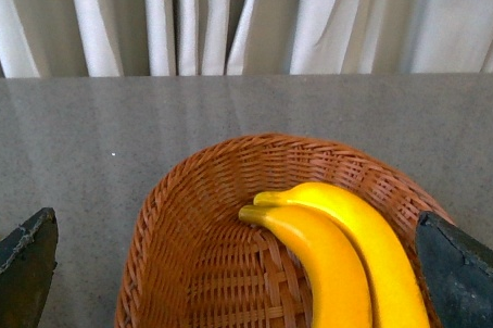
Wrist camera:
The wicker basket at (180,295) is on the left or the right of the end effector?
Left.
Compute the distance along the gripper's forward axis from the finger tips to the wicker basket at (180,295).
Approx. 14.2 cm.
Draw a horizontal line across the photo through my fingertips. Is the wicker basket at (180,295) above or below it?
Below.
